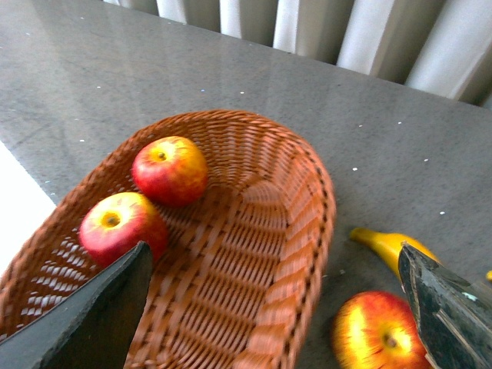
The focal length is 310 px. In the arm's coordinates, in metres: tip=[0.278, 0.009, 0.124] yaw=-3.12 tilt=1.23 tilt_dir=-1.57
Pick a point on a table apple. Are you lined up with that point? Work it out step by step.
Table apple: at (380, 335)
Spot straight below the gripper: below the picture
Gap right in the picture ≈ 0.100 m
Gap up in the picture ≈ 0.014 m
Picture right, in the arm's axes = (cos(yaw), sin(yaw)) = (cos(-3.12), sin(-3.12)) = (-1.000, -0.022)
Picture up, in the arm's axes = (-sin(yaw), cos(yaw)) = (0.022, -1.000)
Move = gap right · picture right + gap up · picture up = 0.100 · (-1.000, -0.022) + 0.014 · (0.022, -1.000) = (-0.100, -0.016) m
New position = tip + move = (0.278, 0.009) + (-0.100, -0.016) = (0.178, -0.007) m
Distance to move = √((-0.100)² + (-0.016)²) = 0.101 m
Lined up (within 0.02 m)? 0.101 ≥ 0.02, so no
